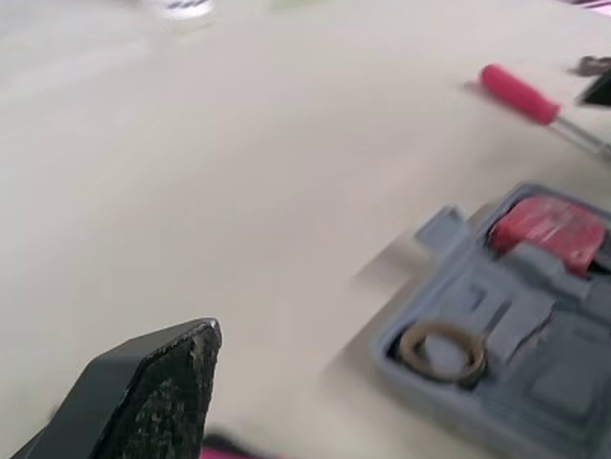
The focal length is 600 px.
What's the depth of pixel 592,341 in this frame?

0.275m

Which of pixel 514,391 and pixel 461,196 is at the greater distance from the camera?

pixel 461,196

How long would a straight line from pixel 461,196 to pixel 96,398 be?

0.354m

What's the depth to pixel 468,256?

0.324m

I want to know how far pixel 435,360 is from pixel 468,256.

0.083m

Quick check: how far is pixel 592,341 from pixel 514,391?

0.057m

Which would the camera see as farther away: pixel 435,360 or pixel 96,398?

pixel 435,360

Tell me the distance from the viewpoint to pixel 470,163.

0.435m

